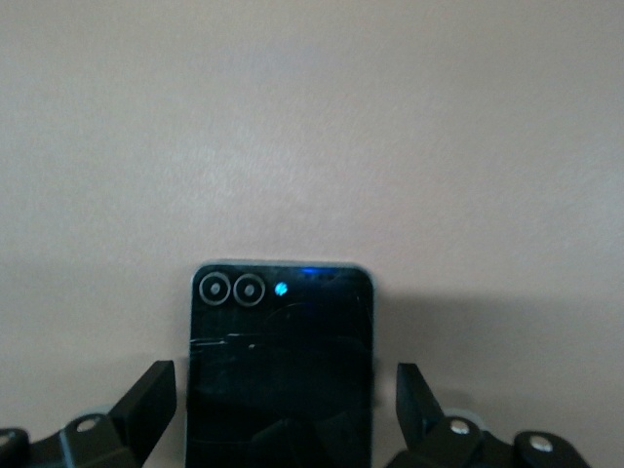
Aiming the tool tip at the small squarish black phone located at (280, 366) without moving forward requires 0 centimetres left and 1 centimetre up.
